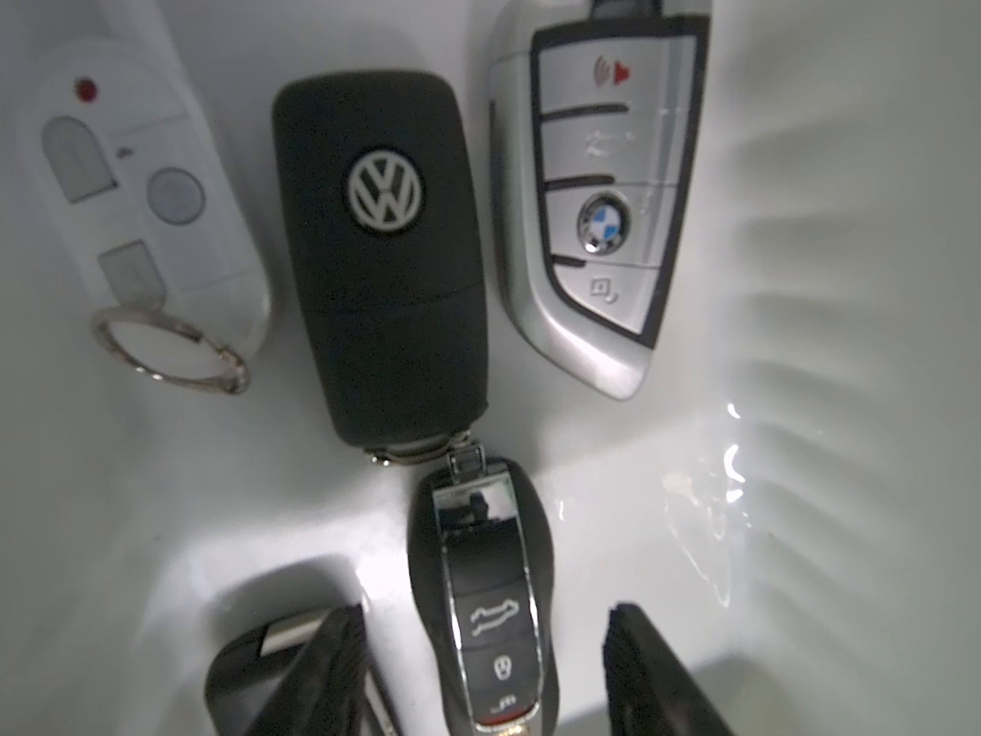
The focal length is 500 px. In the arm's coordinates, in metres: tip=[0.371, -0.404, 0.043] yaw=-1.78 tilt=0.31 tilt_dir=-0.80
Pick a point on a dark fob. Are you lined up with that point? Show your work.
Dark fob: pixel (254, 668)
Going straight down, the gripper lands at: (477, 603)
Gap right in the image ≈ -0.047 m
Gap up in the image ≈ -0.018 m
Image right, in the arm's axes = (cos(yaw), sin(yaw)) = (cos(-1.78), sin(-1.78)) = (-0.208, -0.978)
Image up, in the arm's axes = (-sin(yaw), cos(yaw)) = (0.978, -0.208)
Move = gap right × image right + gap up × image up = -0.047 × (-0.208, -0.978) + (-0.018) × (0.978, -0.208) = (-0.008, 0.050) m
Target = tip + move = (0.371, -0.404) + (-0.008, 0.050) = (0.363, -0.354) m
Distance to move = √((-0.008)² + 0.050²) = 0.051 m
Lined up (within 0.02 m)? 0.051 ≥ 0.02, so no
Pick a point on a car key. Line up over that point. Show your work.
Car key: pixel (484, 631)
Going straight down, the gripper lands at: (477, 603)
Gap right in the image ≈ 0.001 m
Gap up in the image ≈ -0.006 m
Image right, in the arm's axes = (cos(yaw), sin(yaw)) = (cos(-1.78), sin(-1.78)) = (-0.208, -0.978)
Image up, in the arm's axes = (-sin(yaw), cos(yaw)) = (0.978, -0.208)
Move = gap right × image right + gap up × image up = 0.001 × (-0.208, -0.978) + (-0.006) × (0.978, -0.208) = (-0.006, 0.000) m
Target = tip + move = (0.371, -0.404) + (-0.006, 0.000) = (0.365, -0.404) m
Distance to move = √((-0.006)² + 0.000²) = 0.006 m
Lined up already (within 0.02 m)? 0.006 < 0.02, so yes
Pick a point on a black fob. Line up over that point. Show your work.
Black fob: pixel (388, 259)
Going straight down, the gripper lands at: (477, 603)
Gap right in the image ≈ -0.015 m
Gap up in the image ≈ 0.064 m
Image right, in the arm's axes = (cos(yaw), sin(yaw)) = (cos(-1.78), sin(-1.78)) = (-0.208, -0.978)
Image up, in the arm's axes = (-sin(yaw), cos(yaw)) = (0.978, -0.208)
Move = gap right × image right + gap up × image up = -0.015 × (-0.208, -0.978) + 0.064 × (0.978, -0.208) = (0.066, 0.001) m
Target = tip + move = (0.371, -0.404) + (0.066, 0.001) = (0.437, -0.403) m
Distance to move = √(0.066² + 0.001²) = 0.066 m
Lined up already (within 0.02 m)? 0.066 ≥ 0.02, so no
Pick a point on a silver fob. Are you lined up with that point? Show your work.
Silver fob: pixel (603, 185)
Going straight down, the gripper lands at: (477, 603)
Gap right in the image ≈ 0.026 m
Gap up in the image ≈ 0.076 m
Image right, in the arm's axes = (cos(yaw), sin(yaw)) = (cos(-1.78), sin(-1.78)) = (-0.208, -0.978)
Image up, in the arm's axes = (-sin(yaw), cos(yaw)) = (0.978, -0.208)
Move = gap right × image right + gap up × image up = 0.026 × (-0.208, -0.978) + 0.076 × (0.978, -0.208) = (0.069, -0.041) m
Target = tip + move = (0.371, -0.404) + (0.069, -0.041) = (0.440, -0.445) m
Distance to move = √(0.069² + (-0.041)²) = 0.080 m
Lined up (within 0.02 m)? 0.080 ≥ 0.02, so no
